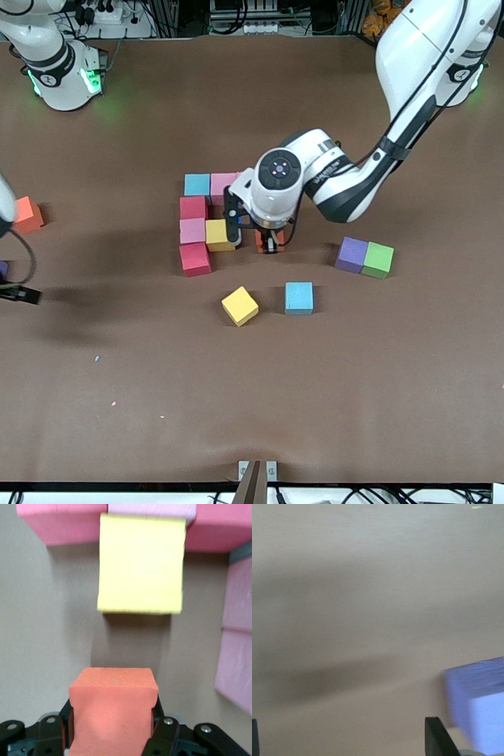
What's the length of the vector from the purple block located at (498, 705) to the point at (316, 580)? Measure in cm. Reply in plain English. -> About 18.8 cm.
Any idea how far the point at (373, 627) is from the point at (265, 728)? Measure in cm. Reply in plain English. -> About 15.1 cm apart.
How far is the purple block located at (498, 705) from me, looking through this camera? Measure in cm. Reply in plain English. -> Maybe 24.2 cm.
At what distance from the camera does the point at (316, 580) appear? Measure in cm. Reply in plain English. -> 25.1 cm.
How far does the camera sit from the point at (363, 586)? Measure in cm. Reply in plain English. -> About 25.7 cm from the camera.
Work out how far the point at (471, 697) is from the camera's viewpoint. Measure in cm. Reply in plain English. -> Maybe 24.1 cm.
